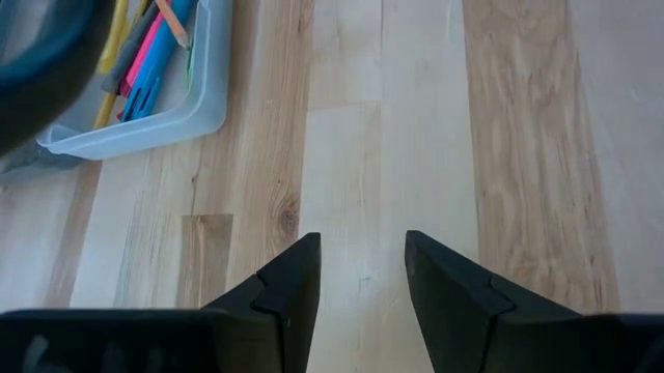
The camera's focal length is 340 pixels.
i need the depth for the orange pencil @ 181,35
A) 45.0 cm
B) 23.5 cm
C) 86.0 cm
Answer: B
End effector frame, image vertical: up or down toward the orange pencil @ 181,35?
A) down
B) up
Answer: B
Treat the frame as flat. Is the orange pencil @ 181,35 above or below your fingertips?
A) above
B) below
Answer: A
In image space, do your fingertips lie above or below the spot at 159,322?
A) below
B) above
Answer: B
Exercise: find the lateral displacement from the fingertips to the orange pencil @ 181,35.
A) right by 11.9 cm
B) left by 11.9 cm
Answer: B
